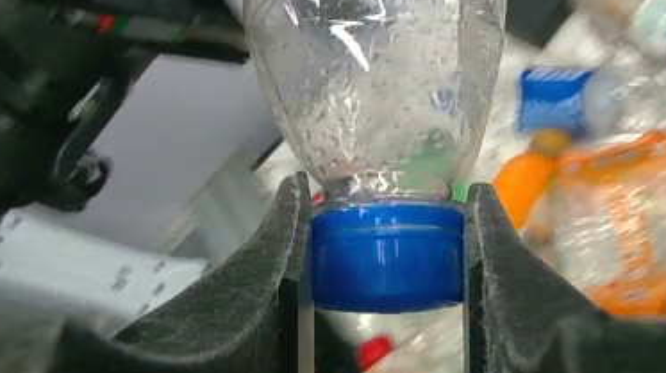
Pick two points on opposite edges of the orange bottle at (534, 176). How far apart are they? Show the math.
Physical span ≈ 4.1 cm
Endpoints: (510, 161), (549, 186)
Apparent span = sqrt((549 - 510)^2 + (186 - 161)^2) = 46 px
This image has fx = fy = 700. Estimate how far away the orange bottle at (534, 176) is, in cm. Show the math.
Depth = focal length * physical span / apparent span = 700 * 4.1 / 46 = 62.4 cm
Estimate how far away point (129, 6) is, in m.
0.196
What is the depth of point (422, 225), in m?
0.126
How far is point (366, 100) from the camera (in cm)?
13.1
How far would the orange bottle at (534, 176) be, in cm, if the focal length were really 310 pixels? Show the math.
Depth = focal length * physical span / apparent span = 310 * 4.1 / 46 = 27.6 cm
